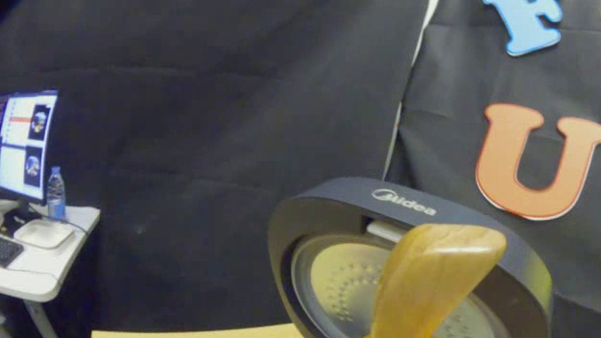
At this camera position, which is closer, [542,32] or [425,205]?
[425,205]

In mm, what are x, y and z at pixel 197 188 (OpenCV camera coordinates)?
(-344, 60, 975)

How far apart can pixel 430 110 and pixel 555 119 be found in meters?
0.351

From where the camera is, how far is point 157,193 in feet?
3.120

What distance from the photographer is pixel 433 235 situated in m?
0.082

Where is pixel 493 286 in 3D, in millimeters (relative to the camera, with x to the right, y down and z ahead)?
(72, 51, 92)

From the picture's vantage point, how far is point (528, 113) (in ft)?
1.904

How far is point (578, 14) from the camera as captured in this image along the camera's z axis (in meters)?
0.477

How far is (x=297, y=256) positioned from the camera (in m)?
0.186

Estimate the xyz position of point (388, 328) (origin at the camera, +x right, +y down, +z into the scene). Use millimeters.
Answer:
(27, 61, 87)

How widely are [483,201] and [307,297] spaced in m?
0.610

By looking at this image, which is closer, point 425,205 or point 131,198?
point 425,205

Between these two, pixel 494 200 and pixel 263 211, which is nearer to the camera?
pixel 494 200

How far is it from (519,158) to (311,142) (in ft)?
1.979

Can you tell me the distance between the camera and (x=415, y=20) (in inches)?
33.31

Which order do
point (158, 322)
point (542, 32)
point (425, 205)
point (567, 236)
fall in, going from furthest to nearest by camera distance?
point (158, 322), point (542, 32), point (567, 236), point (425, 205)

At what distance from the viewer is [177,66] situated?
88.5 centimetres

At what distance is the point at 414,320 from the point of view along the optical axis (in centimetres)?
8.2

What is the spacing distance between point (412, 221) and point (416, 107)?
32.24 inches

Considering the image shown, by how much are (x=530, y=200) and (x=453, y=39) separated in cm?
59.4

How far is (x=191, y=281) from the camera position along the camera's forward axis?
1.009 meters

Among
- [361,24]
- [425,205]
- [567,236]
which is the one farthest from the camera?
[361,24]

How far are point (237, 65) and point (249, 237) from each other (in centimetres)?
63.5
